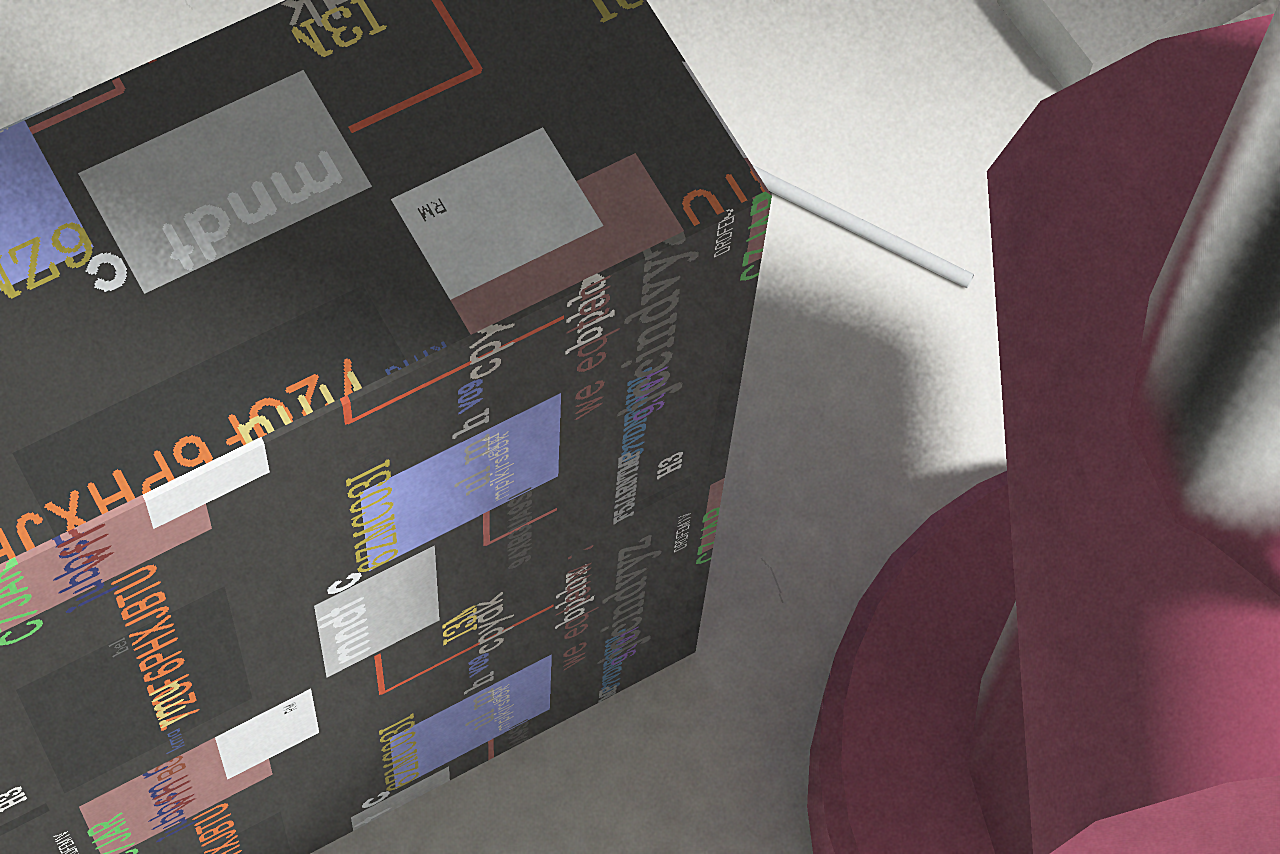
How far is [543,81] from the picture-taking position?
0.465 metres

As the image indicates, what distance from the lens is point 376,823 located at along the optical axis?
63.6 centimetres

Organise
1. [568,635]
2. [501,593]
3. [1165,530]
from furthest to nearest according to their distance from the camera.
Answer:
[568,635], [501,593], [1165,530]

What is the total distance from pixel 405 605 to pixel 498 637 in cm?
4.5

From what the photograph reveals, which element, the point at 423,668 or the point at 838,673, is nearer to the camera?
the point at 423,668

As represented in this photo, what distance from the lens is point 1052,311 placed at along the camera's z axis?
1.541 feet

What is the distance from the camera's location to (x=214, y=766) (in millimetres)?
553

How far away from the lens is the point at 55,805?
0.527 metres

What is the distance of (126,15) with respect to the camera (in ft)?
2.326

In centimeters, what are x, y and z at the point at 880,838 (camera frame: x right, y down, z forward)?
(4.7, 8.1, 60.3)

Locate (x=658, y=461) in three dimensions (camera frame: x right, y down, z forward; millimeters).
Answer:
(3, 6, 536)

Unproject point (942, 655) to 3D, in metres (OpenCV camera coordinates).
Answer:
(0.061, 0.046, 0.618)

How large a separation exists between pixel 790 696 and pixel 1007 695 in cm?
9.5

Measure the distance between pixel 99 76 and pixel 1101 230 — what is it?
0.310 m

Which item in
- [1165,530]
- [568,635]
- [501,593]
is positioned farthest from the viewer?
[568,635]

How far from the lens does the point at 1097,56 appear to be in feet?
2.269

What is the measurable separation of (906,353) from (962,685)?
0.096m

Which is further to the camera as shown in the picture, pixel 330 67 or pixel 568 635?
pixel 568 635

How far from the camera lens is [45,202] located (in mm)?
454

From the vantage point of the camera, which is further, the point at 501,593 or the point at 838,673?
the point at 838,673

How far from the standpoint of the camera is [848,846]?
1.979ft
